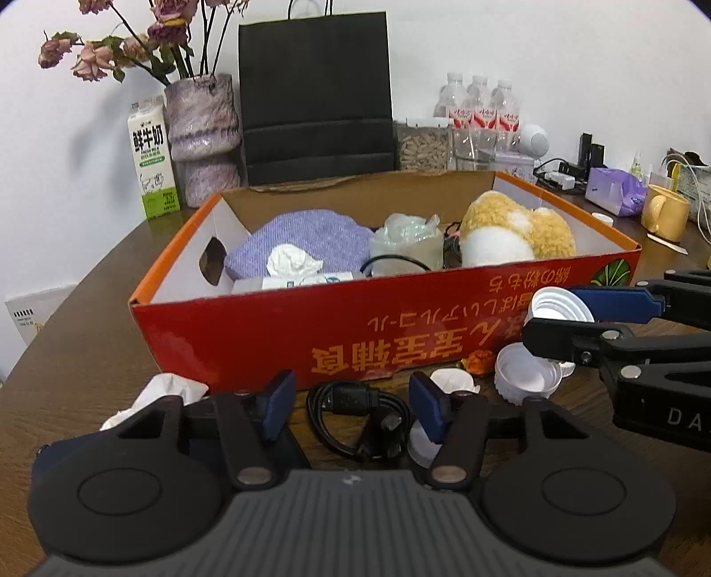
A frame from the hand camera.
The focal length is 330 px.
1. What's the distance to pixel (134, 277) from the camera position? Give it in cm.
The depth is 33.8 cm.
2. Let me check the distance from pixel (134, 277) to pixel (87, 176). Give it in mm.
Estimated: 505 mm.
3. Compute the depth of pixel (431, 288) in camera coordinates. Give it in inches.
Roughly 6.1 in from the viewpoint.
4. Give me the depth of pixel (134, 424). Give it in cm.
Roughly 7.4 cm.
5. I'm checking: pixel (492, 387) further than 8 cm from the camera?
yes
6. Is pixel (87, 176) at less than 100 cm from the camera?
yes
